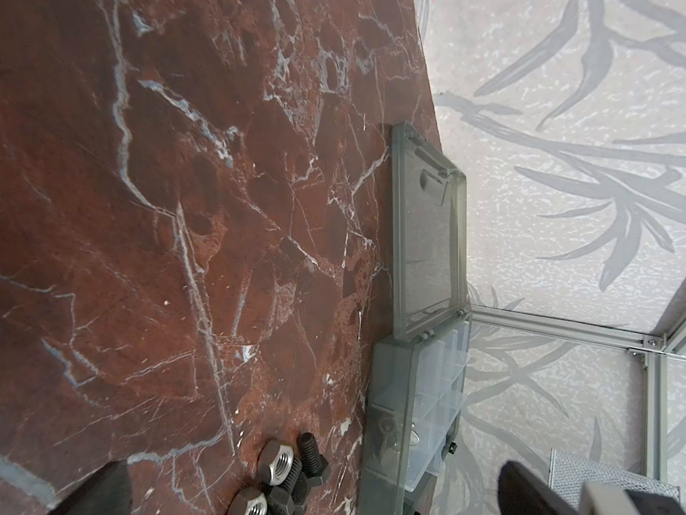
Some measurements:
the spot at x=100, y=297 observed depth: 0.13m
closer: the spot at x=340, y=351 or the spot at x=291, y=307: the spot at x=291, y=307
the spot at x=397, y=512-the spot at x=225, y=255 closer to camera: the spot at x=225, y=255
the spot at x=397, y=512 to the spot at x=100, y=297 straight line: 0.35m
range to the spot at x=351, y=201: 0.31m
